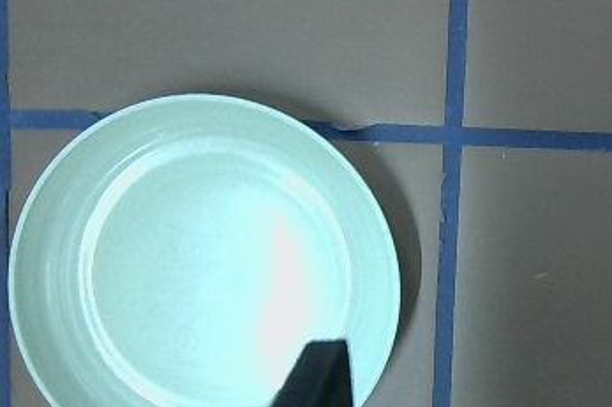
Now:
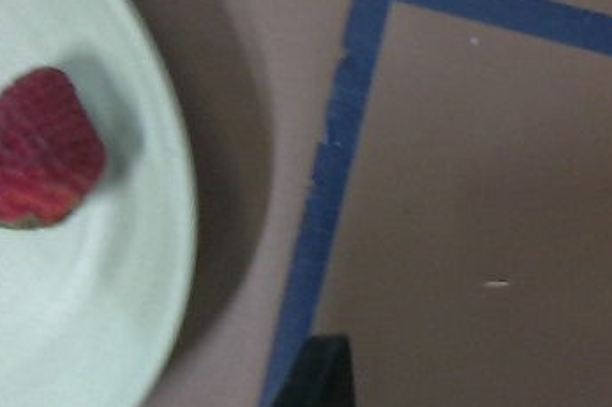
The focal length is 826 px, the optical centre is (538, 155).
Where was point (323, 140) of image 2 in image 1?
[442, 219]
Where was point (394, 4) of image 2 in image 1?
[463, 147]
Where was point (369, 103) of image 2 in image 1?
[460, 196]
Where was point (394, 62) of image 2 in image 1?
[468, 174]
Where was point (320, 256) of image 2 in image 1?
[449, 279]
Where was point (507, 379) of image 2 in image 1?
[555, 324]
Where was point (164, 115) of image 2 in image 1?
[375, 217]
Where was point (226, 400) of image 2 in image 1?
[413, 370]
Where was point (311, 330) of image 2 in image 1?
[451, 320]
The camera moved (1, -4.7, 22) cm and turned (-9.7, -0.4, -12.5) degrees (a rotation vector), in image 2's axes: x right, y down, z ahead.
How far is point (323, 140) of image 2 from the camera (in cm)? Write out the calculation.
Match in image 1: (442, 219)
Lens distortion: small
With the camera's turn undone = (442, 219) rotated by (9.7, 0.4, 12.5) degrees = (451, 58)
Shift in x = 451 − 323 = 128 px
Pixels from centre = 451 − 538 = -87 px
Depth = (focal length × move right − pixels from centre × move ahead) ÷ shift = (826 × 1 − (-87) × 22) ÷ 128 = (826 − (-1914)) ÷ 128 = 2740 ÷ 128 = 21.4 cm
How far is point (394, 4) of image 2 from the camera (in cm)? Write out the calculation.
Match in image 1: (463, 147)
Lens distortion: small
With the camera's turn undone = (463, 147) rotated by (9.7, 0.4, 12.5) degrees = (486, -9)
Shift in x = 486 − 394 = 92 px
Pixels from centre = 486 − 538 = -52 px
Depth = (focal length × move right − pixels from centre × move ahead) ÷ shift = (826 × 1 − (-52) × 22) ÷ 92 = (826 − (-1144)) ÷ 92 = 1970 ÷ 92 = 21.4 cm
